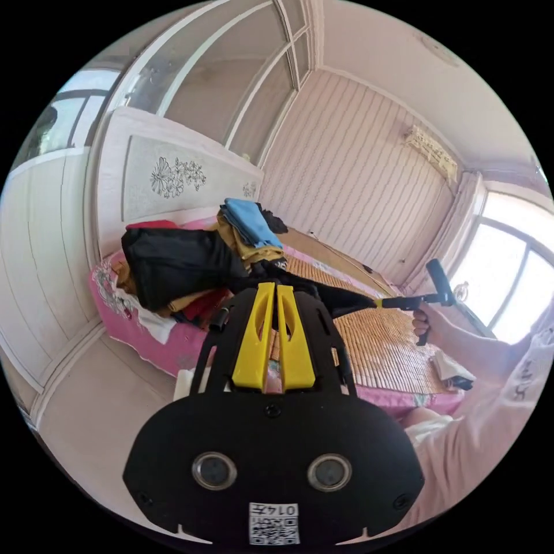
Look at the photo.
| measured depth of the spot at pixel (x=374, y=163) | 1837 millimetres |
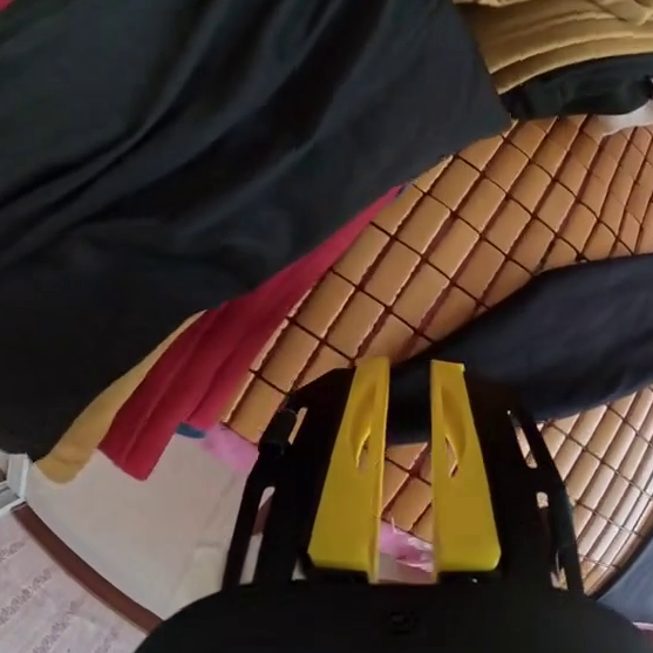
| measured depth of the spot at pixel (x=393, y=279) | 229 millimetres |
